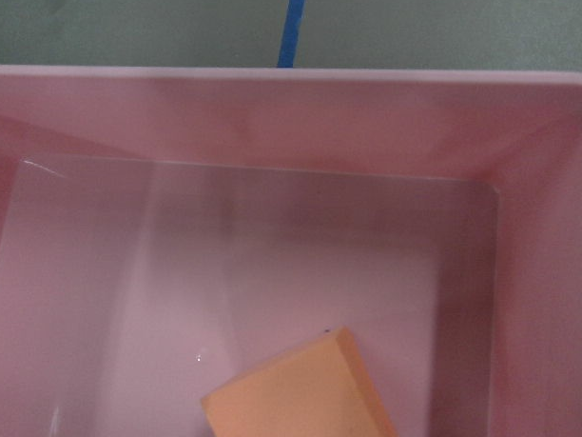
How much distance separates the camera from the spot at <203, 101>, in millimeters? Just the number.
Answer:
185
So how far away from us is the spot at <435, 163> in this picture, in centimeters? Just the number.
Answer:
22.1
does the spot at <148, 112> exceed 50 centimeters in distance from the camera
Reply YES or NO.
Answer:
NO.
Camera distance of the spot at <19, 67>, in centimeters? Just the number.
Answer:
18.2
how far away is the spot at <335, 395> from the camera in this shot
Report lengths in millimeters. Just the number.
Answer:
173
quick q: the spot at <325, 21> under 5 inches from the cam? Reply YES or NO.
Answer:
NO.
